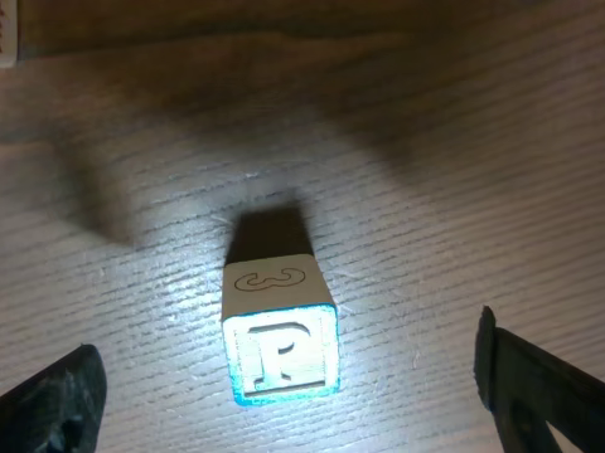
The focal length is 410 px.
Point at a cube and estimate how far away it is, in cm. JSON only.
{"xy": [280, 313], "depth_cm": 10.5}
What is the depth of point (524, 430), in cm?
8.0
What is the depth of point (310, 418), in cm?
15.7
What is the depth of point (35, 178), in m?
0.115
